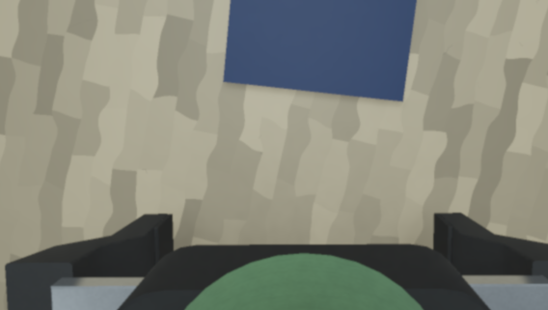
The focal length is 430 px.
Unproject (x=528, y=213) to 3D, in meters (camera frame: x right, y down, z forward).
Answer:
(0.124, 0.029, 0.203)

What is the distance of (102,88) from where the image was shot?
204 mm

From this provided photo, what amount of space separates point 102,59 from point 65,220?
0.259 ft

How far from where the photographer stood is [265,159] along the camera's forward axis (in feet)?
0.68

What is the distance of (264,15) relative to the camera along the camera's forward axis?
191 mm

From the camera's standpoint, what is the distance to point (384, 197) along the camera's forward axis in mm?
206

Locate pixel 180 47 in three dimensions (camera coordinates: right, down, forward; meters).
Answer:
(-0.042, -0.049, 0.199)

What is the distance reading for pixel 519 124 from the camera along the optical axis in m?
0.20

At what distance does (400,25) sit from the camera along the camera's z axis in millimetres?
188

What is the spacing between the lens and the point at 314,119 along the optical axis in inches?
7.91

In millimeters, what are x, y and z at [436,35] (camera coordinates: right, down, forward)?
(75, -55, 191)

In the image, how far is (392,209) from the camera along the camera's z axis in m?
0.21

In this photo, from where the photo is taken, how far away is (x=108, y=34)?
0.20 meters
